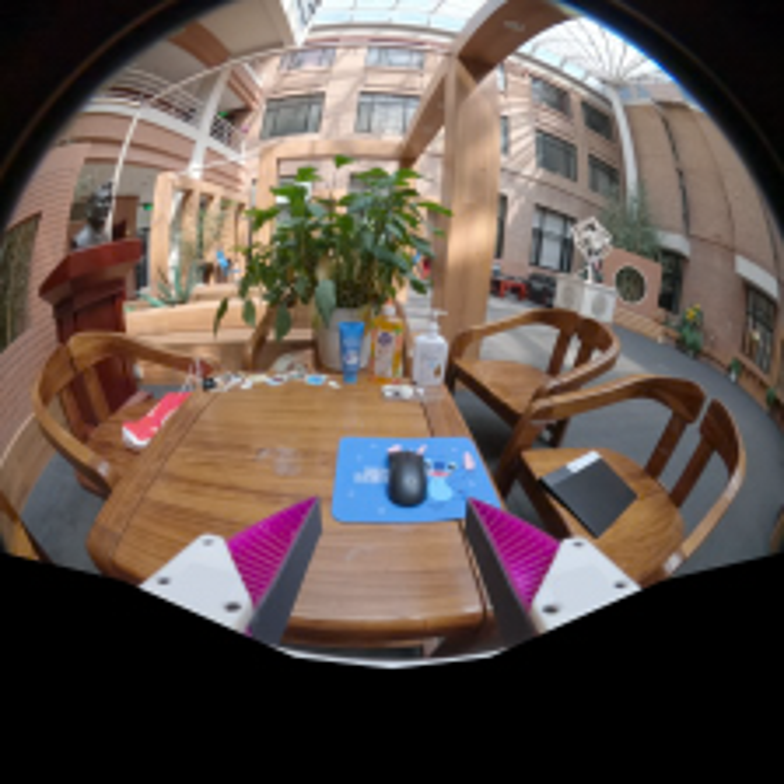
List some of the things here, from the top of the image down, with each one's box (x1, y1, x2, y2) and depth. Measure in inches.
yellow bottle: [371, 304, 402, 382]; 29.3 in
wooden armchair: [444, 308, 620, 427]; 47.6 in
white pump bottle: [413, 312, 448, 385]; 30.3 in
blue tube: [340, 322, 364, 385]; 29.9 in
red and white bag: [122, 360, 200, 452]; 26.2 in
blue mouse pad: [332, 438, 500, 525]; 20.0 in
black computer mouse: [388, 452, 427, 508]; 17.0 in
black laptop: [539, 452, 637, 539]; 26.1 in
white power strip: [140, 536, 252, 630]; 2.7 in
white power strip: [532, 539, 640, 630]; 2.7 in

